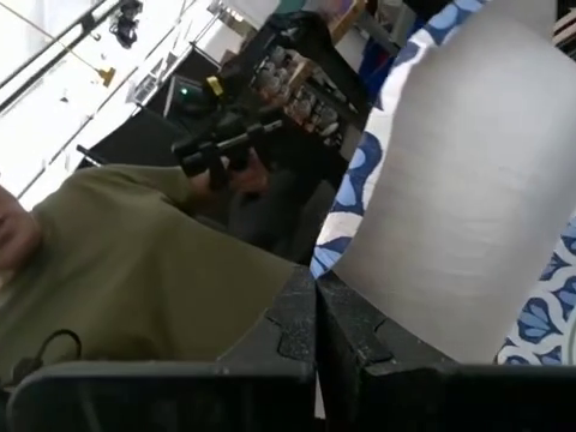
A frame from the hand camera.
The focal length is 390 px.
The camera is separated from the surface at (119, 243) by 55.6 cm.
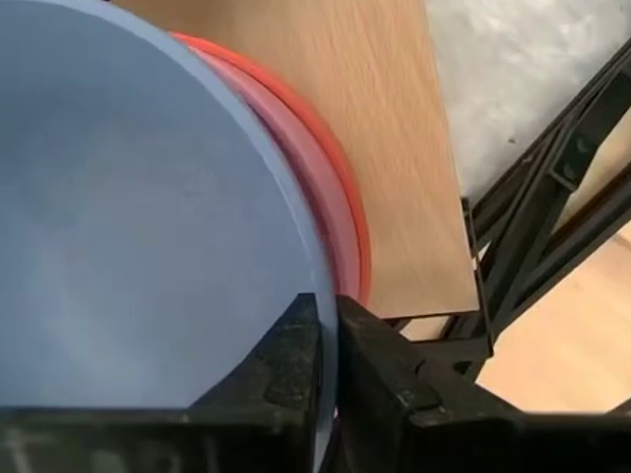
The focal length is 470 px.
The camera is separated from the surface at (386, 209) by 21.4 cm.
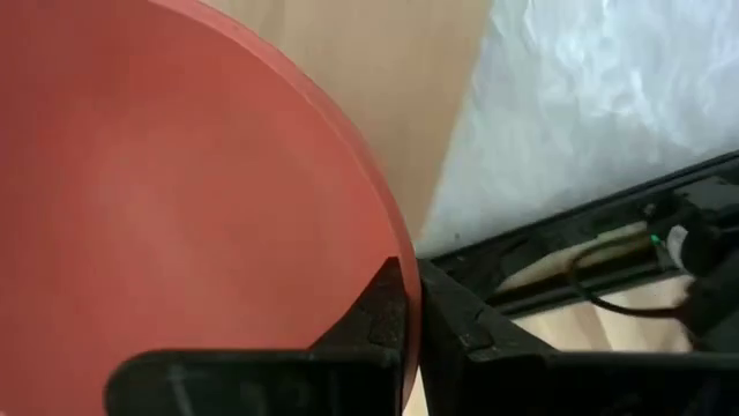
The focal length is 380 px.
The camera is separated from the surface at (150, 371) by 3.4 cm.
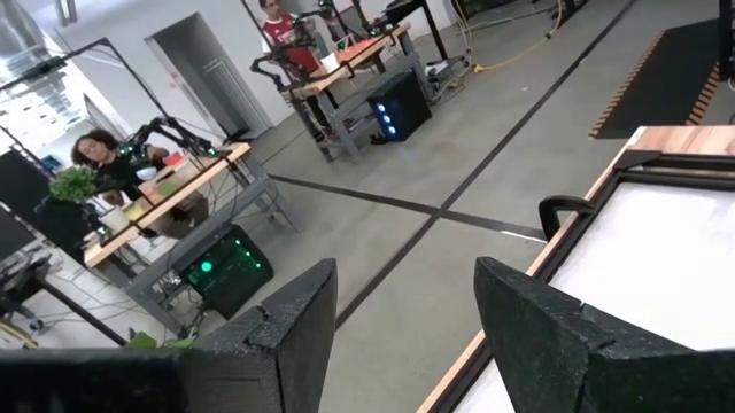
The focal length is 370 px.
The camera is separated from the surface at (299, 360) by 6.9 cm.
